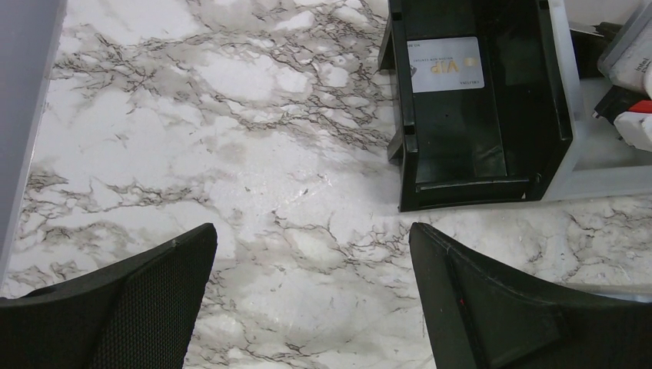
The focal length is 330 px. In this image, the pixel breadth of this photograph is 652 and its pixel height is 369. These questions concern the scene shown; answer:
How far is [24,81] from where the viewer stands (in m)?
0.338

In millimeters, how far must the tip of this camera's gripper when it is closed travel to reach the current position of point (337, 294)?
172

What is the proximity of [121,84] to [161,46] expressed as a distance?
0.183ft

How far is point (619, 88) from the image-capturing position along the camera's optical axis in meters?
0.163

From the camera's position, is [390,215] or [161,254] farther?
[390,215]

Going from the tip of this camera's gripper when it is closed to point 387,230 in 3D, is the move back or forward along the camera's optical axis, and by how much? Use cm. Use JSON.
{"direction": "forward", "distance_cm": 15.9}

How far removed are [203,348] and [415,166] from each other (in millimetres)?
246

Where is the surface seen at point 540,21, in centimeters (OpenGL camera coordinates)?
(15.8, 12.5, -24.7)

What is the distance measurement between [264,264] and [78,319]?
0.806 ft

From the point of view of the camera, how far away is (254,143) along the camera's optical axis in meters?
0.322

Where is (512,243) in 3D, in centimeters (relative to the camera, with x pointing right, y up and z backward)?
(16.8, -5.0, -30.4)

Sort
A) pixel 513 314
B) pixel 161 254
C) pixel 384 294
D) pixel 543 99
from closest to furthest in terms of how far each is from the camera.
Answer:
pixel 513 314 < pixel 161 254 < pixel 543 99 < pixel 384 294

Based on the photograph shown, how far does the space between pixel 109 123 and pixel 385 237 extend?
0.960 feet

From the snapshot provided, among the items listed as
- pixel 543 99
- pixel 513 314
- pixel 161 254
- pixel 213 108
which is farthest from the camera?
pixel 213 108

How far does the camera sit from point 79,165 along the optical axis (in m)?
0.324

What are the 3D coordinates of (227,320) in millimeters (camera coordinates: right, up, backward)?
(-93, -120, -302)

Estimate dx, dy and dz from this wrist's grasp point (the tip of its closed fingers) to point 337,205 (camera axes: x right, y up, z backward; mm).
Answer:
(15, 3, -163)

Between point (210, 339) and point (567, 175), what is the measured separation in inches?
13.08

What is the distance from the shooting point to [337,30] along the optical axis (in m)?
0.335

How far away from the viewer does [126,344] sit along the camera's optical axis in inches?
3.21

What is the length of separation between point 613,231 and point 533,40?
19.2cm

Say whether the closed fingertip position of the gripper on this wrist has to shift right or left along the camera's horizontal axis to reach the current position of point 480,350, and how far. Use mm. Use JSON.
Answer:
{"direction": "right", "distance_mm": 45}

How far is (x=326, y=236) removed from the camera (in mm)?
309

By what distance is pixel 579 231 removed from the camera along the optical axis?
30.4 cm

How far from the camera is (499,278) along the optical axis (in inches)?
3.27

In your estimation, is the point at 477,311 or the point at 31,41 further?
the point at 31,41

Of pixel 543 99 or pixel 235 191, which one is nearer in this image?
pixel 543 99
